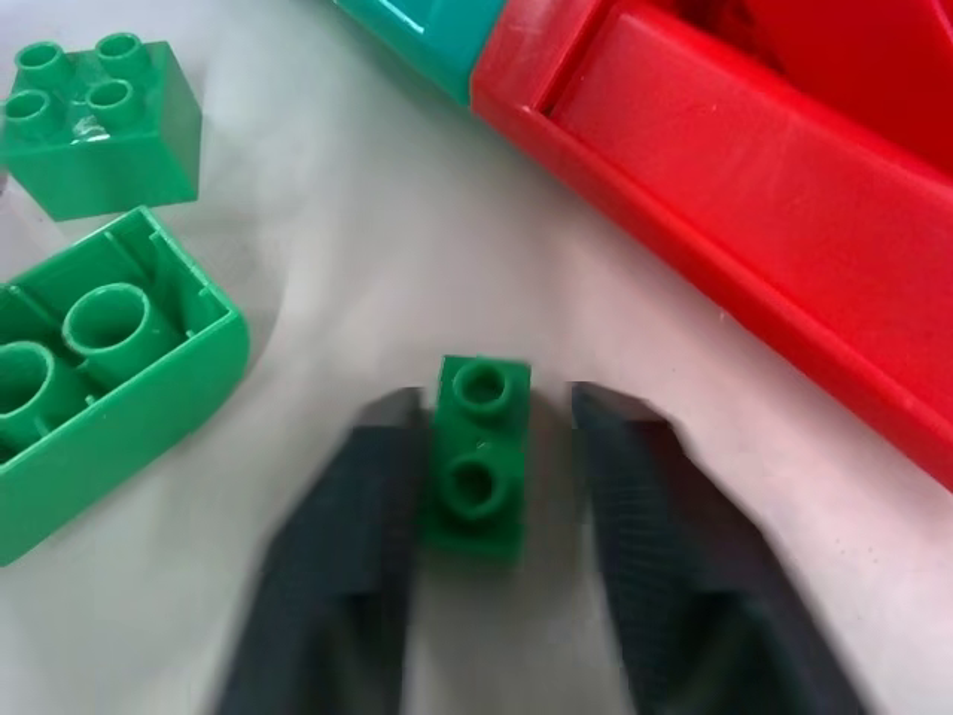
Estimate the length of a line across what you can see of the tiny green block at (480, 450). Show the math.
True size ≈ 3.1 cm
Edges: (469, 554), (491, 358)
Apparent size = √((491 - 469)² + (554 - 358)²) = 197 px
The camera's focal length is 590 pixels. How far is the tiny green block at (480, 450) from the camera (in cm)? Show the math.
Depth = focal length × true size / apparent size = 590 × 3.1 / 197 = 9.3 cm
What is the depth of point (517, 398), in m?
0.097
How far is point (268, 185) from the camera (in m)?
0.133
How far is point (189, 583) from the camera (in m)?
0.094
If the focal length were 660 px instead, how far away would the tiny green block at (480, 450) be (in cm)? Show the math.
Depth = focal length × true size / apparent size = 660 × 3.1 / 197 = 10.4 cm
